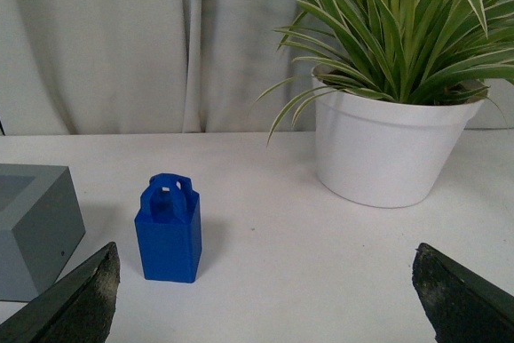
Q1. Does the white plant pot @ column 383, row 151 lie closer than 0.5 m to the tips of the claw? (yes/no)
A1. yes

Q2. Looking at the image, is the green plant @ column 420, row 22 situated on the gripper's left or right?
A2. right

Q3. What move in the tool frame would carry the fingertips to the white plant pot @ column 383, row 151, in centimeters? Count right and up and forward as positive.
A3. 15.2, -9.8, 25.7

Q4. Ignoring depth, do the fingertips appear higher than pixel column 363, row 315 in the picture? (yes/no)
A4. yes

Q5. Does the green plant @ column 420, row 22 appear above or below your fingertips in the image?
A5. above

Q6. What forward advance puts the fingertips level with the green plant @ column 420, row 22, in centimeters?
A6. 27.7

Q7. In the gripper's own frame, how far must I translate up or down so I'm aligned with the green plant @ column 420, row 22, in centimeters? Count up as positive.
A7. 2.6

